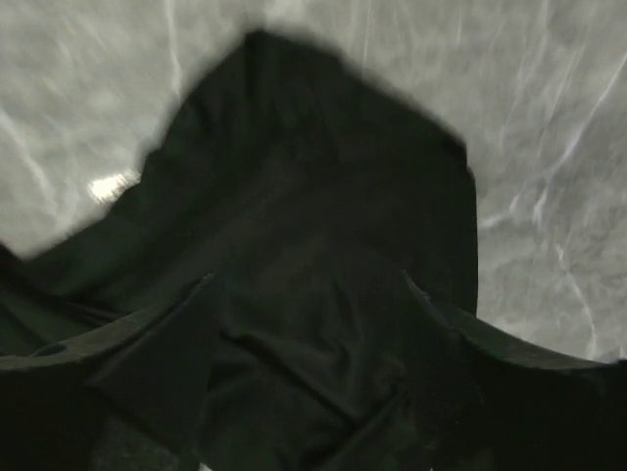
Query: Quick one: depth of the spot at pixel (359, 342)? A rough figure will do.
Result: 27cm
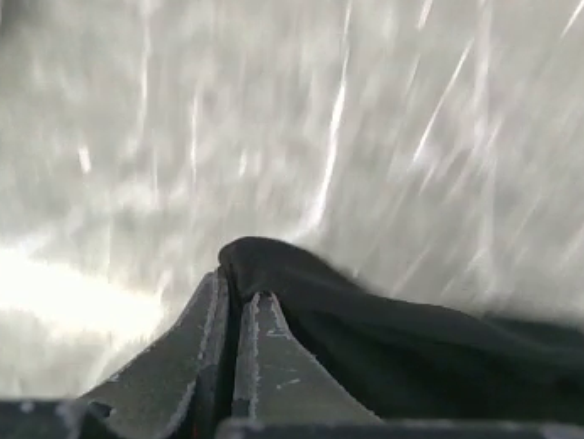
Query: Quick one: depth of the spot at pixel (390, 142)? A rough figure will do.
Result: 44cm
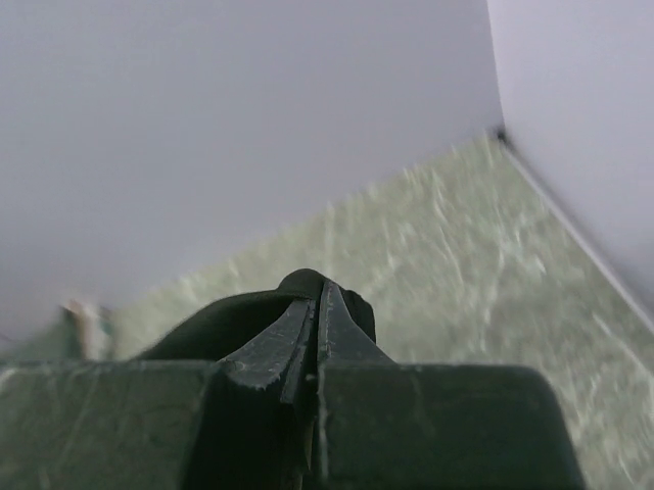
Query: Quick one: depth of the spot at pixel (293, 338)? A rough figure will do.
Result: 9cm
